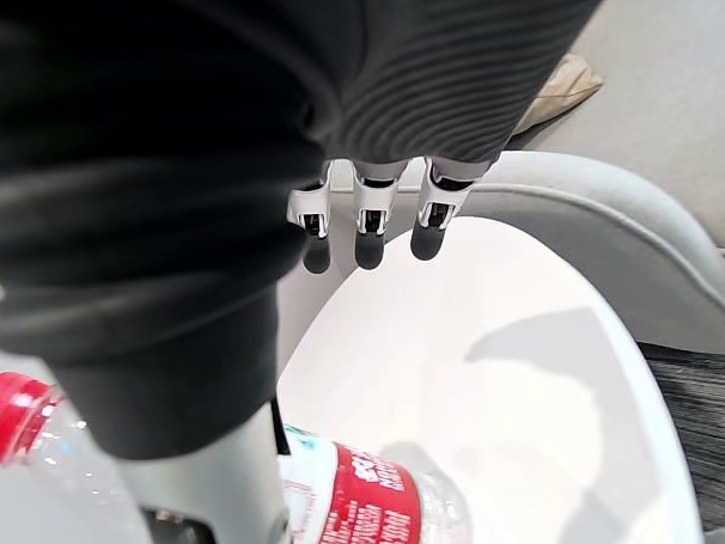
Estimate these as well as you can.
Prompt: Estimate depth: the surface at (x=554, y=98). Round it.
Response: Around 51 cm.

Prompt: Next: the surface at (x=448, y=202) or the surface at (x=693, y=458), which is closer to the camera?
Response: The surface at (x=448, y=202) sits closer.

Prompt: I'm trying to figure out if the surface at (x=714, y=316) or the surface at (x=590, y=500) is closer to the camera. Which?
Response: The surface at (x=590, y=500) is closest.

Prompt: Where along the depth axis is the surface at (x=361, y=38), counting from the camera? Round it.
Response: Estimated at 5 cm.

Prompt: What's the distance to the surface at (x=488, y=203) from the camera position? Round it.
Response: 36 cm or so.

